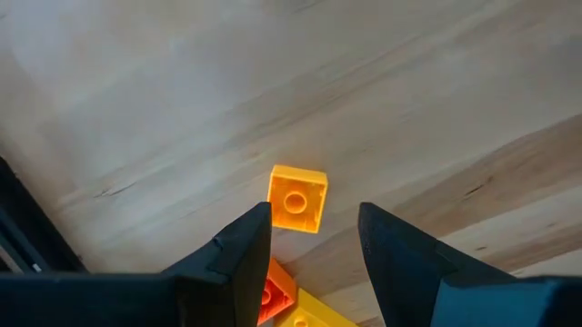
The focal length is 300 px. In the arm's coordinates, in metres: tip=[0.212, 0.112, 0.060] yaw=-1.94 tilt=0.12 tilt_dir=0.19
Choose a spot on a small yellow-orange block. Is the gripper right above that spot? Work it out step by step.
Small yellow-orange block: at (310, 313)
Going straight down, the gripper lands at: (317, 172)
Gap right in the picture ≈ -0.003 m
Gap up in the picture ≈ -0.098 m
Picture right, in the arm's axes = (cos(yaw), sin(yaw)) = (cos(-1.94), sin(-1.94)) = (-0.361, -0.933)
Picture up, in the arm's axes = (-sin(yaw), cos(yaw)) = (0.933, -0.361)
Move = gap right × picture right + gap up × picture up = -0.003 × (-0.361, -0.933) + (-0.098) × (0.933, -0.361) = (-0.090, 0.038) m
New position = tip + move = (0.212, 0.112) + (-0.090, 0.038) = (0.122, 0.150) m
Distance to move = √((-0.090)² + 0.038²) = 0.098 m
Lined up (within 0.02 m)? 0.098 ≥ 0.02, so no
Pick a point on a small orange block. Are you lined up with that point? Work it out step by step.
Small orange block: at (297, 186)
Going straight down, the gripper lands at: (317, 172)
Gap right in the picture ≈ -0.011 m
Gap up in the picture ≈ -0.007 m
Picture right, in the arm's axes = (cos(yaw), sin(yaw)) = (cos(-1.94), sin(-1.94)) = (-0.361, -0.933)
Picture up, in the arm's axes = (-sin(yaw), cos(yaw)) = (0.933, -0.361)
Move = gap right × picture right + gap up × picture up = -0.011 × (-0.361, -0.933) + (-0.007) × (0.933, -0.361) = (-0.003, 0.013) m
New position = tip + move = (0.212, 0.112) + (-0.003, 0.013) = (0.209, 0.125) m
Distance to move = √((-0.003)² + 0.013²) = 0.013 m
Lined up (within 0.02 m)? 0.013 < 0.02, so yes
